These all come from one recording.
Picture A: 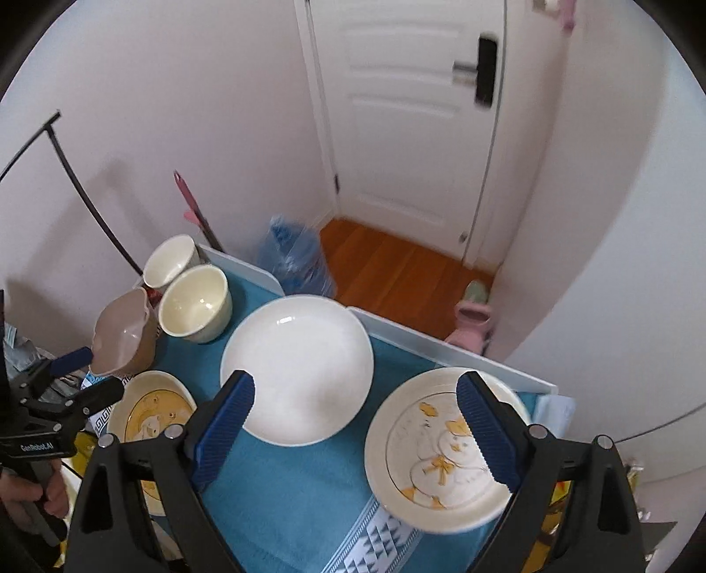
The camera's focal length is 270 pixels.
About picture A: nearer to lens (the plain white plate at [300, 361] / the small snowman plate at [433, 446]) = small snowman plate
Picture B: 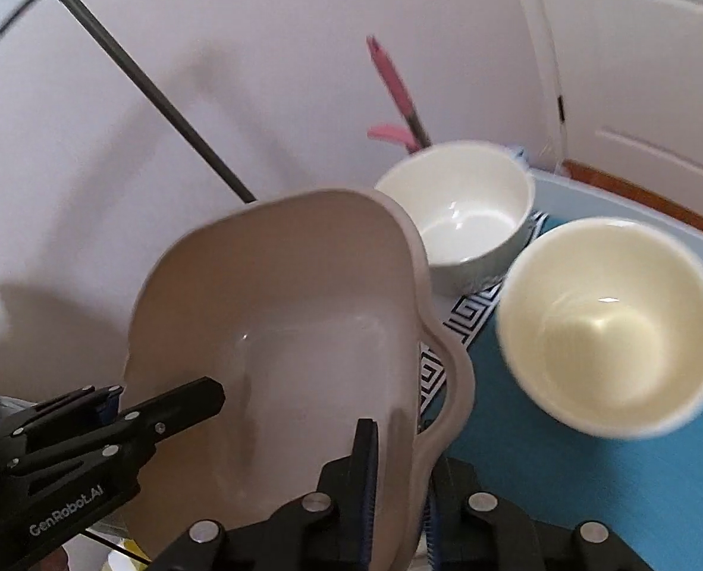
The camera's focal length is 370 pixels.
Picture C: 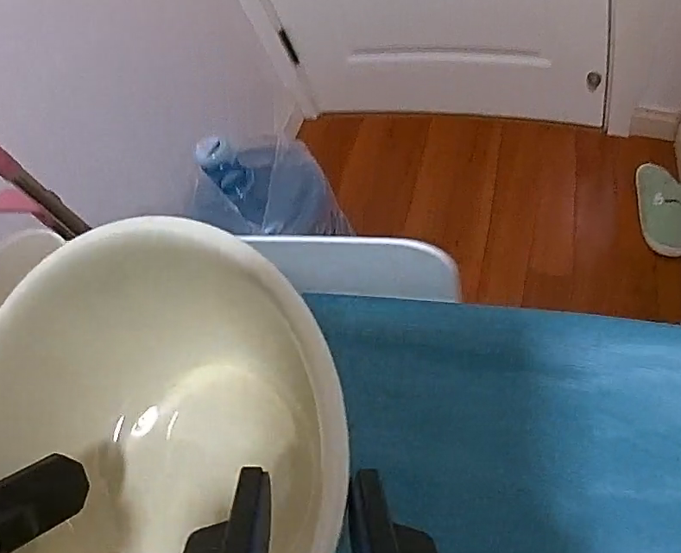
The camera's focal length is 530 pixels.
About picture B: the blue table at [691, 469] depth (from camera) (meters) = 0.096
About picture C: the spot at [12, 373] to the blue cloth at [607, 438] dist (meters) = 0.179
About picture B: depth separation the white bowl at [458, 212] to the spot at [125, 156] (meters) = 0.170
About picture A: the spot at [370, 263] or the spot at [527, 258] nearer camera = spot at [527, 258]
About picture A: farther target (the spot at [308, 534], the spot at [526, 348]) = spot at [526, 348]
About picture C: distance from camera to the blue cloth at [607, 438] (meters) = 0.153
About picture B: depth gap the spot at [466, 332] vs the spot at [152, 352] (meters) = 0.031
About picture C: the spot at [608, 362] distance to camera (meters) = 0.163
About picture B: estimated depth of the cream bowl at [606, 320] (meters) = 0.150
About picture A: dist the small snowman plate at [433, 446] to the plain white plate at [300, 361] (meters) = 0.159
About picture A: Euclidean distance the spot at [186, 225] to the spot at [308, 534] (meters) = 0.851
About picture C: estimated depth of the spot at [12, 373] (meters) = 0.117
